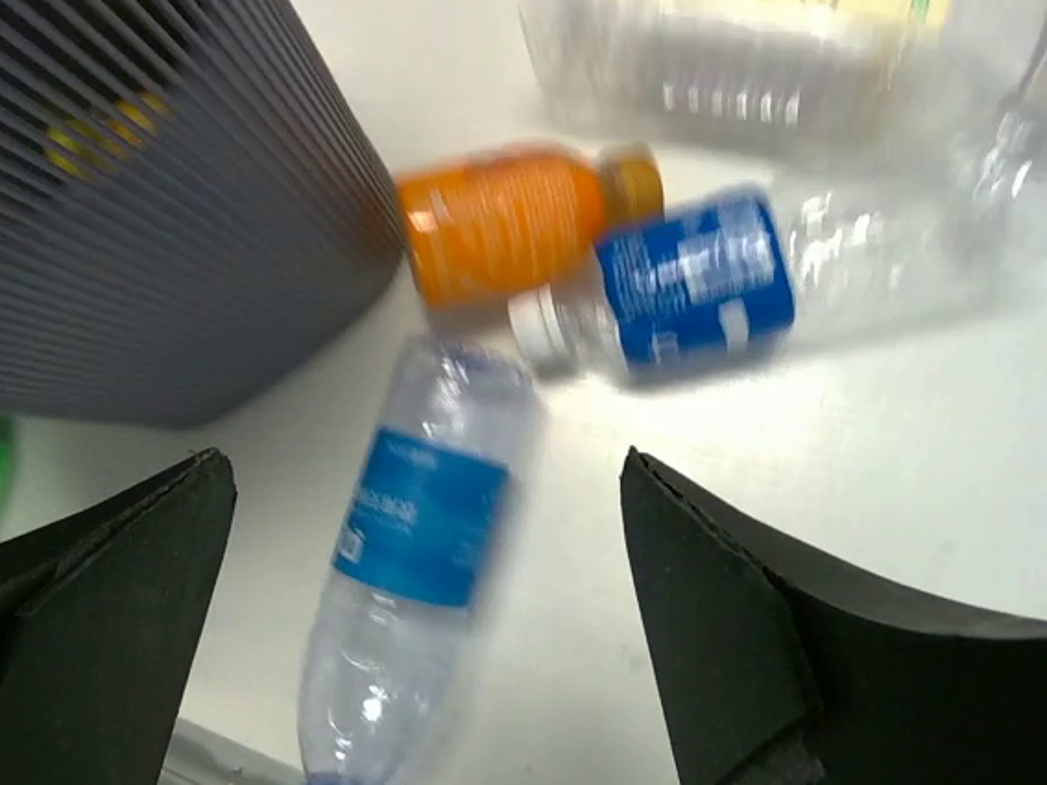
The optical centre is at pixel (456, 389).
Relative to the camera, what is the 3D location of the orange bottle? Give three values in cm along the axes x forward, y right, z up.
[30.5, 2.0, 7.0]
